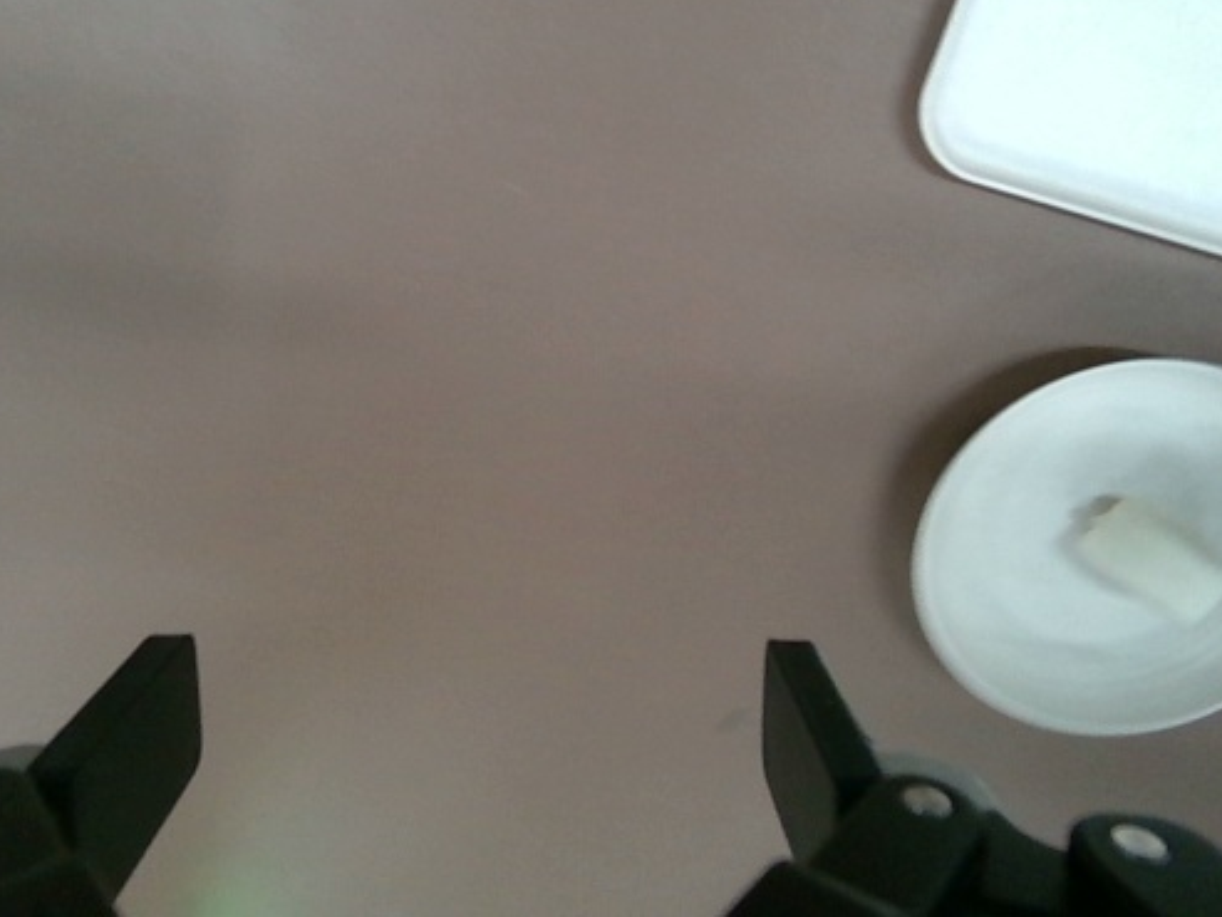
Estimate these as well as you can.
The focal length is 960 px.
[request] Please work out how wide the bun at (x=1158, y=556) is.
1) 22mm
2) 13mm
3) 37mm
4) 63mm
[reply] 3)
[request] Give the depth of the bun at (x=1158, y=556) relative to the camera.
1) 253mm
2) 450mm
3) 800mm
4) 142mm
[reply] 2)
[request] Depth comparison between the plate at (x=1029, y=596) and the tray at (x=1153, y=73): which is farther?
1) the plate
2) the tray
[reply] 1)
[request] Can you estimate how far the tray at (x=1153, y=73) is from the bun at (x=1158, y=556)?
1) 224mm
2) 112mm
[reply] 1)
